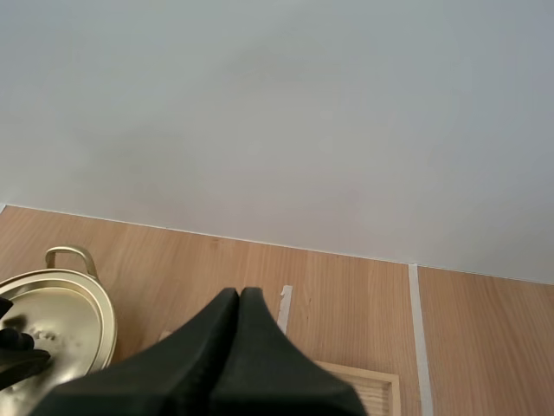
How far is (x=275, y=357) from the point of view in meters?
0.069

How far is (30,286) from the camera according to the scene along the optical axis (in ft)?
1.164

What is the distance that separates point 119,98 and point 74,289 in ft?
0.673

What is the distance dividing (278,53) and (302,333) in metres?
0.303

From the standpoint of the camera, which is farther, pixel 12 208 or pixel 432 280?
pixel 12 208

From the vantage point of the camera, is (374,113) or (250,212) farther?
(250,212)

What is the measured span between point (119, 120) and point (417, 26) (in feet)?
0.926

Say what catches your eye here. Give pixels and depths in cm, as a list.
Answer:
- pot (53, 312): 33.7 cm

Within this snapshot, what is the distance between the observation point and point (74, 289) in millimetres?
355

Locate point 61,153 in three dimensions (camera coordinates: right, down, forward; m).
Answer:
(-0.259, -0.068, 0.395)

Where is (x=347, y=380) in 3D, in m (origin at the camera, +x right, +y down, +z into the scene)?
(0.074, 0.182, 0.359)

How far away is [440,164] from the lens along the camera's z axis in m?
0.318

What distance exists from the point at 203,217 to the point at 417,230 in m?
0.272

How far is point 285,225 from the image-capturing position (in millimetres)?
437

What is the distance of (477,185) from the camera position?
13.01 inches

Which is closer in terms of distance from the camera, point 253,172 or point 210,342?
point 210,342

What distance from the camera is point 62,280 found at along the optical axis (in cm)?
35.6

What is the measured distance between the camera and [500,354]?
15.17 inches
